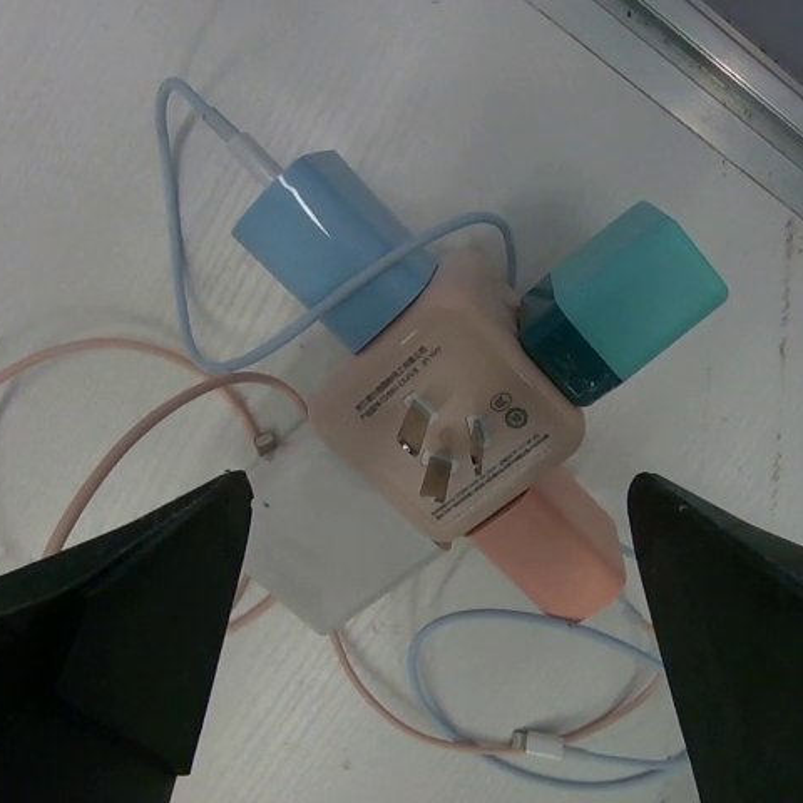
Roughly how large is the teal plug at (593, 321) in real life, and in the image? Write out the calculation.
Real size ≈ 4.4 cm
Opposite edges: (539, 365), (692, 243)
Size in pixels = √((692 − 539)² + (365 − 243)²) = 196 px
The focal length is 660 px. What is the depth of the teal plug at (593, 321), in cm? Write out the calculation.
Depth = focal length × real size / size in pixels = 660 × 4.4 / 196 = 14.8 cm
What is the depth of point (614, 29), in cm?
22.1
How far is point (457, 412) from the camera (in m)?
0.165
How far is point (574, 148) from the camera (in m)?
0.216
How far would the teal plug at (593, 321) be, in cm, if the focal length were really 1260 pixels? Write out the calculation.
Depth = focal length × real size / size in pixels = 1260 × 4.4 / 196 = 28.3 cm
